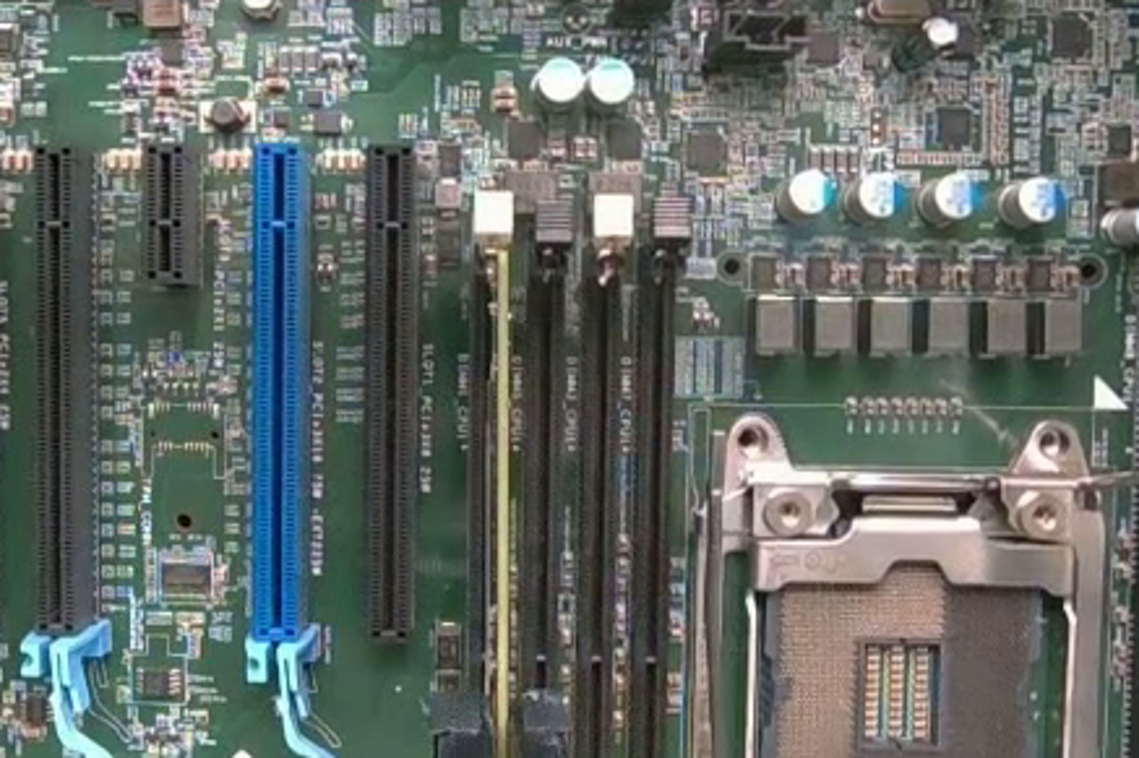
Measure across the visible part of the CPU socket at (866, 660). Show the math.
True size ≈ 7.3 cm
Edges: (711, 656), (1099, 666)
Apparent size = √((1099 - 711)² + (666 - 656)²) = 388 px
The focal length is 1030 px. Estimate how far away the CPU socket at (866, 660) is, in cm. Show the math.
Depth = focal length × true size / apparent size = 1030 × 7.3 / 388 = 19.4 cm
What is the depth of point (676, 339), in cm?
19.2
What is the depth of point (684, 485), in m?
0.193
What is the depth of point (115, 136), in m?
0.194
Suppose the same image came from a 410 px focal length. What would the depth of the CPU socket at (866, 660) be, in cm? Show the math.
Depth = focal length × true size / apparent size = 410 × 7.3 / 388 = 7.7 cm
